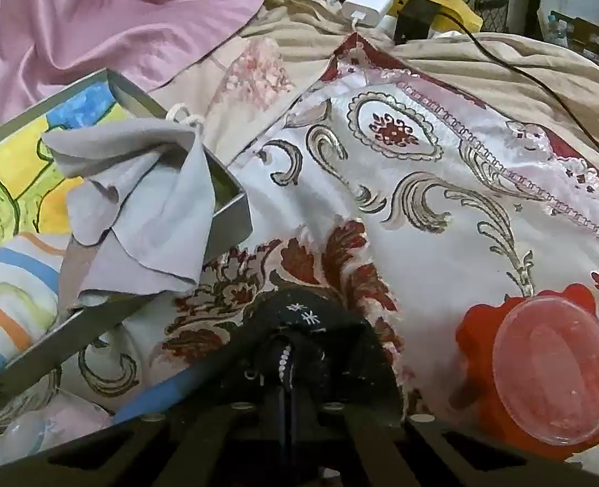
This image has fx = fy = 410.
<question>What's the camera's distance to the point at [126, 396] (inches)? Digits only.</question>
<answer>7.6</answer>
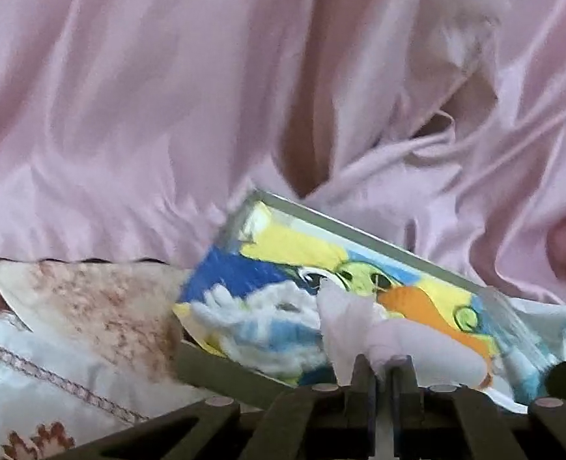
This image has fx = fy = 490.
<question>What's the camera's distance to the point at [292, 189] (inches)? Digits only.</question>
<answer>23.7</answer>
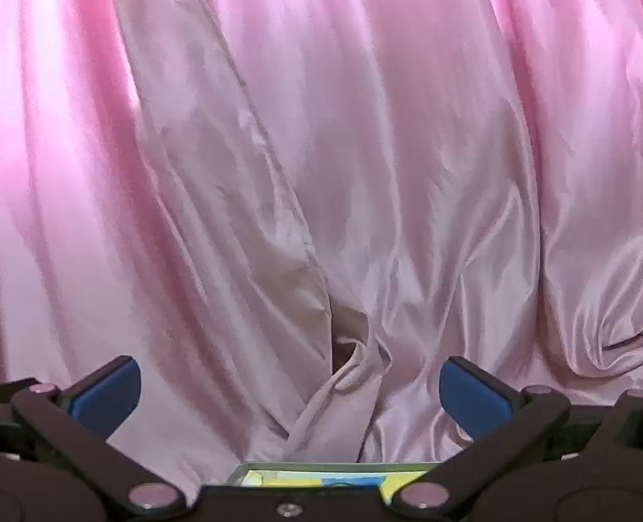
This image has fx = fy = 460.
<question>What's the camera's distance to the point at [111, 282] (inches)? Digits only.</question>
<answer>25.1</answer>
